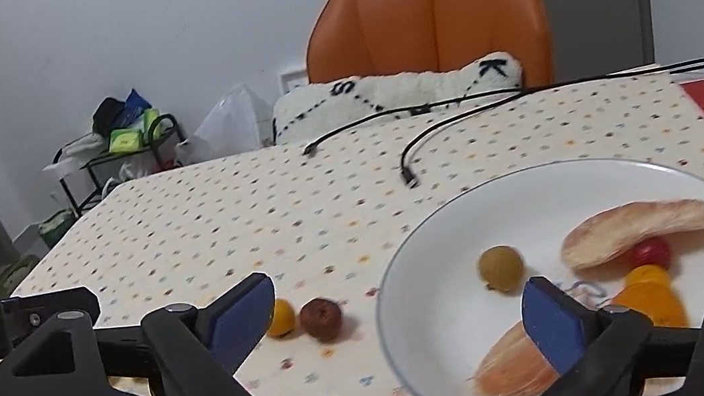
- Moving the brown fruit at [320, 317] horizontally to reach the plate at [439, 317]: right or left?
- right
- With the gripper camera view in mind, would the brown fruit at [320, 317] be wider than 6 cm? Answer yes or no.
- no
